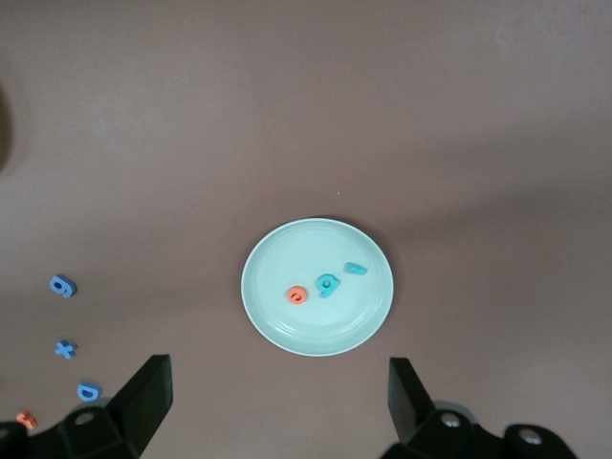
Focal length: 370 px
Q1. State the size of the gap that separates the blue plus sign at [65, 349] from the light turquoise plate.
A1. approx. 28.3 centimetres

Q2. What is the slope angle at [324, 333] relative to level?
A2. approx. 24°

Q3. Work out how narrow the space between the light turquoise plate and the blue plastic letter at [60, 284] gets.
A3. approx. 24.6 centimetres

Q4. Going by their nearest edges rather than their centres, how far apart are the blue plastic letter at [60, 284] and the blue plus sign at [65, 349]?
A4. approx. 8.1 centimetres

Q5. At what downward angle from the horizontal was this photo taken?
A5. approx. 73°

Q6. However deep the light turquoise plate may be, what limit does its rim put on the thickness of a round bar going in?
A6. approx. 18.8 centimetres

